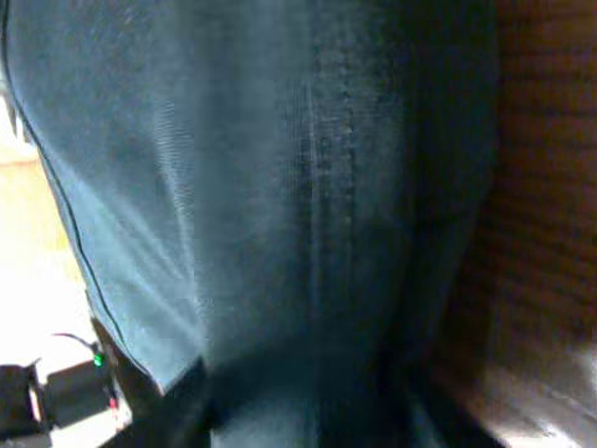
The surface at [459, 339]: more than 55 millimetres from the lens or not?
Yes.

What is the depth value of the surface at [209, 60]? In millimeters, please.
It's about 65 millimetres away.

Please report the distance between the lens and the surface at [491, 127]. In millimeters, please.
It's roughly 75 millimetres from the lens.

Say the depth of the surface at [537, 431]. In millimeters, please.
About 83 millimetres.

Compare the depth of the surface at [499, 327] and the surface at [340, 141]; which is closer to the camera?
The surface at [340, 141] sits closer.

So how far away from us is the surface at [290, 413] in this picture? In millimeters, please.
I'd estimate 74 millimetres.

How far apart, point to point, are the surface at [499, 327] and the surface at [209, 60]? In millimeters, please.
78 millimetres

